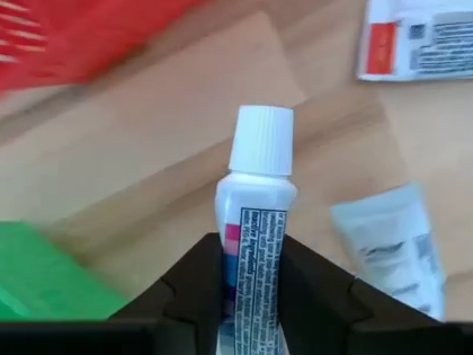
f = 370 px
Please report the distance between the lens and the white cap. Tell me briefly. Depth: 9.5 centimeters.
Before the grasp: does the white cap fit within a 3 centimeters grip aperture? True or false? True.
